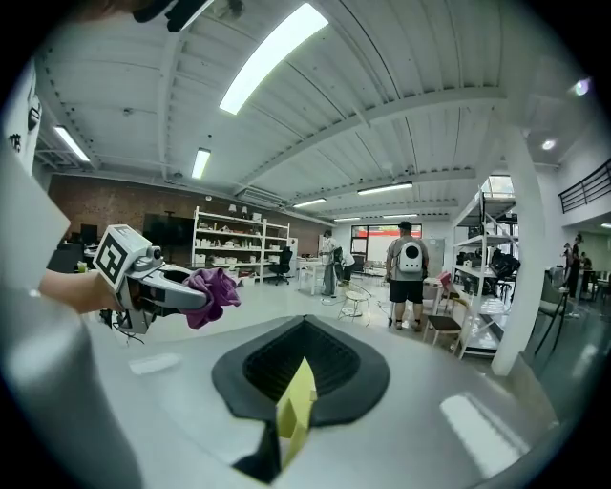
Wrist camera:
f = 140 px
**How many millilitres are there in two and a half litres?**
There are 2,500 millilitres in two and a half litres.

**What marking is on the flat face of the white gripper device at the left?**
It has a black-and-white square marker pattern, like a fiducial tag.

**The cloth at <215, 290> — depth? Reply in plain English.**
Maybe 0.18 m.

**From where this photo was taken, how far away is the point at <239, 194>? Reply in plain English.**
I'd say 3.83 m.

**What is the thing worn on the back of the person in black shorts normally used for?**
It is a backpack, normally used for carrying belongings.

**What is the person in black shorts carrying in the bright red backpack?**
The backpack is white or light grey, not red, and its contents can't be seen.

